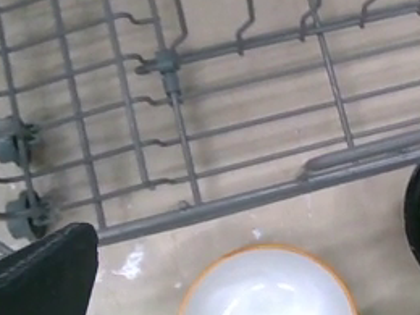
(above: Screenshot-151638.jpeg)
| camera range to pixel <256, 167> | 18 inches |
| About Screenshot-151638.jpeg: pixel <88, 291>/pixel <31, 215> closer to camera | pixel <88, 291> |
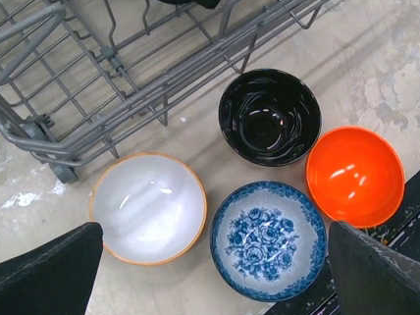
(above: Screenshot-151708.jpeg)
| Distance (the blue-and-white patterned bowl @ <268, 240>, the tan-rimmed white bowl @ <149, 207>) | 5 inches |
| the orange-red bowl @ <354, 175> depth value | 17 inches |
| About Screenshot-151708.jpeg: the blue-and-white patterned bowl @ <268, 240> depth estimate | 17 inches |
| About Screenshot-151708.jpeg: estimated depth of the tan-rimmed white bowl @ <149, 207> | 16 inches |
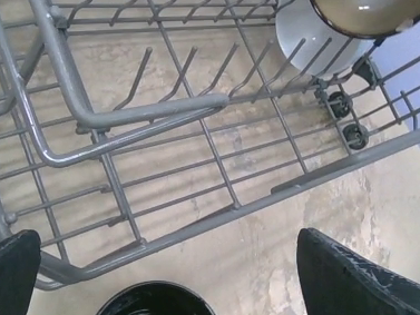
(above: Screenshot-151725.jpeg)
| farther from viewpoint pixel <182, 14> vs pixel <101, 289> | pixel <182, 14> |
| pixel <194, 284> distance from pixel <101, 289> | 3 inches |
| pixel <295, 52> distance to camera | 19 inches |
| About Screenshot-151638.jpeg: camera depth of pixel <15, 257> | 5 inches |
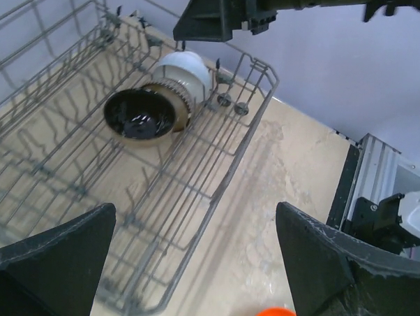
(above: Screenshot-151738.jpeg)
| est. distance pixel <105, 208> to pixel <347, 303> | 4 inches |
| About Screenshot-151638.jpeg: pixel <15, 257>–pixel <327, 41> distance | 15 inches |
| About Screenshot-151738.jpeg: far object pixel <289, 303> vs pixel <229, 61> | pixel <229, 61> |
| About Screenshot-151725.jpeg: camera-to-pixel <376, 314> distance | 3 inches |
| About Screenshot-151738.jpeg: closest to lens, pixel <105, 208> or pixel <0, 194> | pixel <105, 208> |
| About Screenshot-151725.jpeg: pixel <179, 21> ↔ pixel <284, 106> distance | 7 inches |
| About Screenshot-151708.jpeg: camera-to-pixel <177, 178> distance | 16 inches |
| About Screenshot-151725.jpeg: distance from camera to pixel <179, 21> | 20 inches |
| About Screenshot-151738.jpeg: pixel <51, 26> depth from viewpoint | 22 inches |
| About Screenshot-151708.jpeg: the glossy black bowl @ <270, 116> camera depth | 18 inches |
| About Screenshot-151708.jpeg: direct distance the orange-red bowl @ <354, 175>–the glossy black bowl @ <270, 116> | 5 inches |
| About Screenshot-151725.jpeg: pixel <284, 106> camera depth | 22 inches |
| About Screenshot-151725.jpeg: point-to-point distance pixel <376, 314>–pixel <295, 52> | 17 inches |
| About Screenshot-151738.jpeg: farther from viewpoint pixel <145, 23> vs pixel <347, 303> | pixel <145, 23> |
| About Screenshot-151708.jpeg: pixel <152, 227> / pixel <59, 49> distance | 10 inches |
